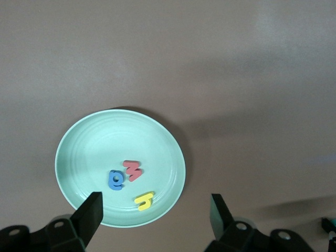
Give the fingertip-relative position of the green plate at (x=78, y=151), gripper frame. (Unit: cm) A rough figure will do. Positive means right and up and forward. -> -13, 1, 16
